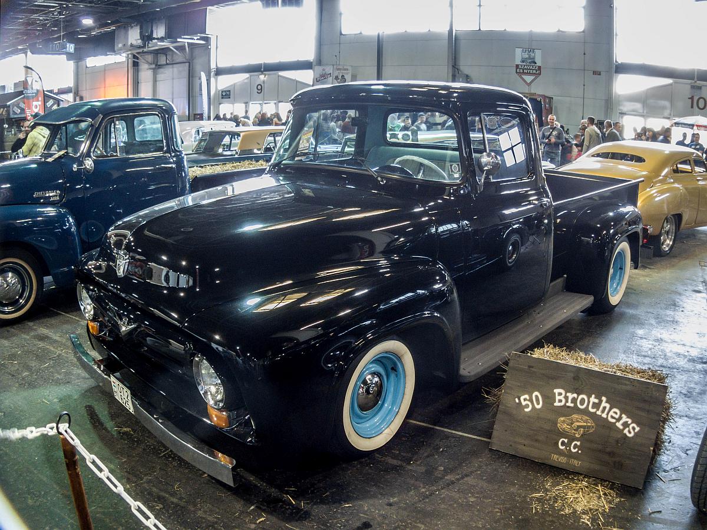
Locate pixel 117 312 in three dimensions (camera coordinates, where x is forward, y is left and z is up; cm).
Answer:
(322, 122, -25)

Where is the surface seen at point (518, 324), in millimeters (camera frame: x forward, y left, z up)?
(4473, -1184, -426)

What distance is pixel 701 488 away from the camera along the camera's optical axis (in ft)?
9.58

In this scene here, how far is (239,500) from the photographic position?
302cm

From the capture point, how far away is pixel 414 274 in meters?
3.35

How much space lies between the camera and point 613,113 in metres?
22.6

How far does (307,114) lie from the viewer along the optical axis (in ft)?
14.2

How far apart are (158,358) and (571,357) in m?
2.29

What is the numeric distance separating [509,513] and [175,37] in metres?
27.2

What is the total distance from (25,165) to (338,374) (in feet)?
14.7

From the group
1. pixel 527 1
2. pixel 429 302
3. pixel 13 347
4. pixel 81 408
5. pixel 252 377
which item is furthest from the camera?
pixel 527 1

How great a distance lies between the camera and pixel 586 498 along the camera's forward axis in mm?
3102

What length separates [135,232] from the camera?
11.1ft

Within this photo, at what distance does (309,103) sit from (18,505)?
2930 mm

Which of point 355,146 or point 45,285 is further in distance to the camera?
point 45,285

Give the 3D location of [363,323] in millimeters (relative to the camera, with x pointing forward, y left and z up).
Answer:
(2955, -46, -276)

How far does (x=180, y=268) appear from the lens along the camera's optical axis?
2992 mm

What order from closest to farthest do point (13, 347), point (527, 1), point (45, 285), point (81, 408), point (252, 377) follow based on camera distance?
point (252, 377) → point (81, 408) → point (13, 347) → point (45, 285) → point (527, 1)

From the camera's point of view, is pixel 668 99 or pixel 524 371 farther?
pixel 668 99

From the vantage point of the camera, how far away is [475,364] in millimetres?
3750

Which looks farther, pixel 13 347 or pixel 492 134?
pixel 13 347

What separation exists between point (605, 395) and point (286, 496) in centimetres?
170

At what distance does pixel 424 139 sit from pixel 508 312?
1383mm
